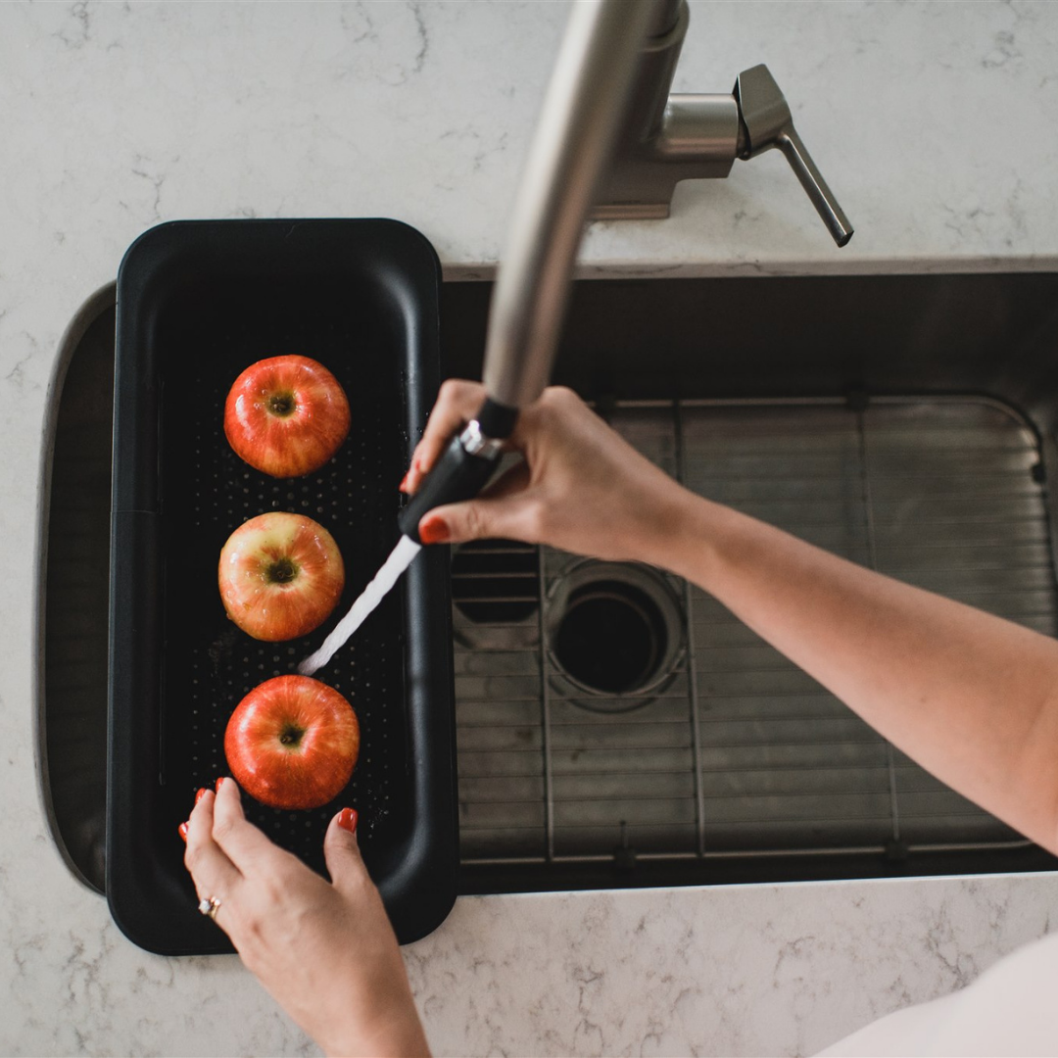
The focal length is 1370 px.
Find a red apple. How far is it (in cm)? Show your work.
Pixel: (292, 743)
Endpoints: (230, 767), (356, 717)
Apparent size = sqrt((356 - 230)^2 + (767 - 717)^2) = 136 px
Real size: about 7.5 cm
Depth = focal length * real size / apparent size = 1370 * 7.5 / 136 = 75.6 cm
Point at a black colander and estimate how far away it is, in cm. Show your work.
Pixel: (213, 495)
Endpoints: (223, 950), (271, 225)
Apparent size = sqrt((271 - 223)^2 + (950 - 225)^2) = 727 px
Real size: about 42.4 cm
Depth = focal length * real size / apparent size = 1370 * 42.4 / 727 = 79.9 cm
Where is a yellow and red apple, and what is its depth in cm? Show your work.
Pixel: (280, 576)
Endpoints: (254, 638), (305, 516)
Apparent size = sqrt((305 - 254)^2 + (638 - 516)^2) = 132 px
Real size: about 7.6 cm
Depth = focal length * real size / apparent size = 1370 * 7.6 / 132 = 78.9 cm
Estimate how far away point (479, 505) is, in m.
0.660
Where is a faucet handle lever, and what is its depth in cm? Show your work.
Pixel: (783, 135)
Endpoints: (739, 74), (846, 241)
Apparent size = sqrt((846 - 739)^2 + (241 - 74)^2) = 198 px
Real size: about 11.6 cm
Depth = focal length * real size / apparent size = 1370 * 11.6 / 198 = 80.3 cm
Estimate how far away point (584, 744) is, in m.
0.965
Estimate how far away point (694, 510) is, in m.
0.667
